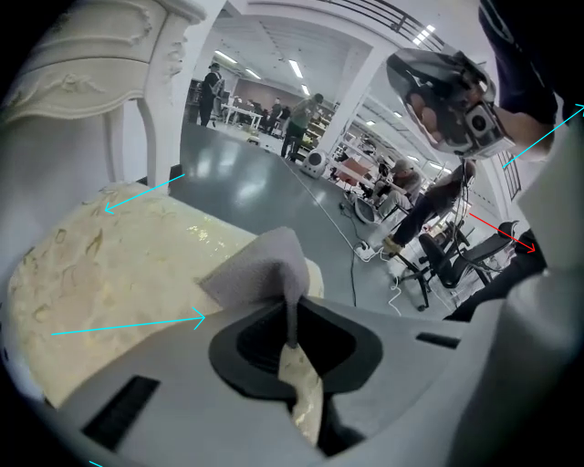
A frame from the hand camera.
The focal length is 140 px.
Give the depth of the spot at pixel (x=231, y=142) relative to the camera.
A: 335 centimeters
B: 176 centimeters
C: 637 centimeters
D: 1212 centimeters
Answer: B
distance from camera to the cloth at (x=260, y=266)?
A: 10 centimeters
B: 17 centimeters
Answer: A
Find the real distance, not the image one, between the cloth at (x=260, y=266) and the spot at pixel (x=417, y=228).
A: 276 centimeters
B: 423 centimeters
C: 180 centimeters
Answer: C
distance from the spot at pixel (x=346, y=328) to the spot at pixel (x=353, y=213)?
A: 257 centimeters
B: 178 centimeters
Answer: B
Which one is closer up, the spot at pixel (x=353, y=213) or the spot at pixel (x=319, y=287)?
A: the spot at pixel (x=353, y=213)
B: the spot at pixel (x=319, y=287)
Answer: B
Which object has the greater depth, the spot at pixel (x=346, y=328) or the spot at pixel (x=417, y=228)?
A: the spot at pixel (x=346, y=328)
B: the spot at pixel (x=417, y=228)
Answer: B
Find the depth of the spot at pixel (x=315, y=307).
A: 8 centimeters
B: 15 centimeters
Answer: A
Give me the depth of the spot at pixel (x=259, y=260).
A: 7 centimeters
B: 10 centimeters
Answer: B
